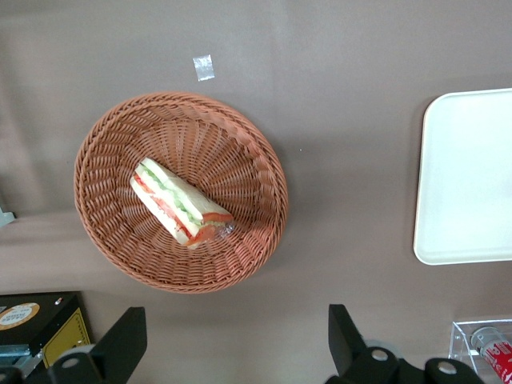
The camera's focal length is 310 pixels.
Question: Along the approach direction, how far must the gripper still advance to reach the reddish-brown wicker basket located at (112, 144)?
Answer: 28.6 cm

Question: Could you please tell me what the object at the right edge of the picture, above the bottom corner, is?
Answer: It is a white rectangular tray with rounded corners.

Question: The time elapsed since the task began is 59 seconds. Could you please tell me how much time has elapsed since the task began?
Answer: 59 seconds have elapsed since the task began.

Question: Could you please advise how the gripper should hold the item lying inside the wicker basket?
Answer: Gently, without squashing it

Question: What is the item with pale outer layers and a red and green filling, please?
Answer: A sandwich

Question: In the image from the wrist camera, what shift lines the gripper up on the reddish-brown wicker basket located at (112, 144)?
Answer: left: 19.0 cm, up: 7.9 cm

